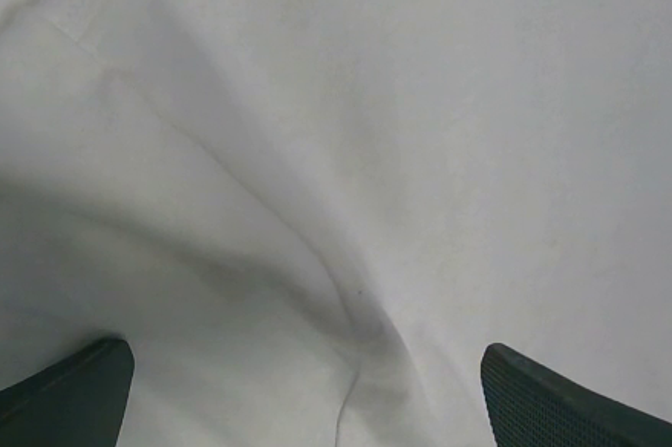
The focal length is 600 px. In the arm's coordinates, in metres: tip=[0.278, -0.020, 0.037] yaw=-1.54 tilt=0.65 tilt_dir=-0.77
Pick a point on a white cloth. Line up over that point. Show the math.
White cloth: pixel (316, 155)
Spot straight below the gripper: (261, 317)
Error right in the picture ≈ 0.016 m
Error up in the picture ≈ 0.044 m
Picture right, in the arm's axes = (cos(yaw), sin(yaw)) = (cos(-1.54), sin(-1.54)) = (0.031, -1.000)
Picture up, in the arm's axes = (-sin(yaw), cos(yaw)) = (1.000, 0.031)
Move = error right × picture right + error up × picture up = 0.016 × (0.031, -1.000) + 0.044 × (1.000, 0.031) = (0.044, -0.015) m
Target = tip + move = (0.278, -0.020) + (0.044, -0.015) = (0.322, -0.035) m
Distance to move = √(0.044² + (-0.015)²) = 0.046 m
Already lined up (within 0.02 m)? 0.046 ≥ 0.02, so no
